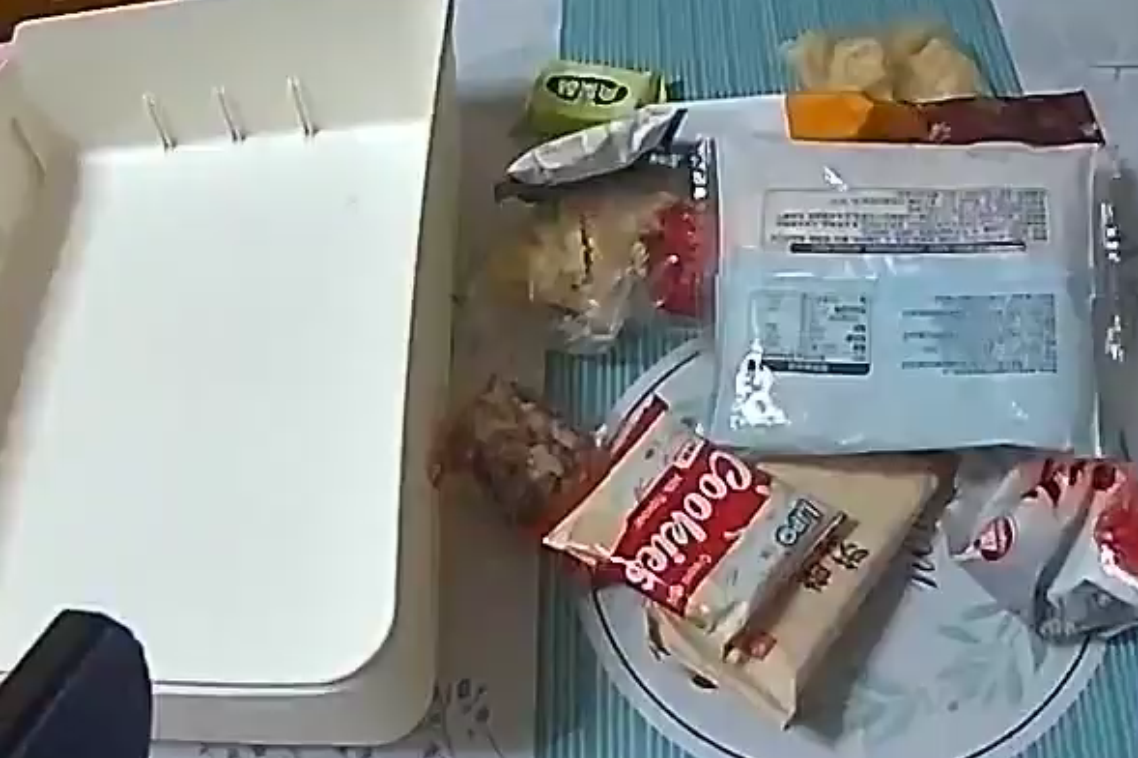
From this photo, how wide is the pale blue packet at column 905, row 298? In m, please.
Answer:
0.148
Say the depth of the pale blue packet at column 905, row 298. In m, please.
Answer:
0.423
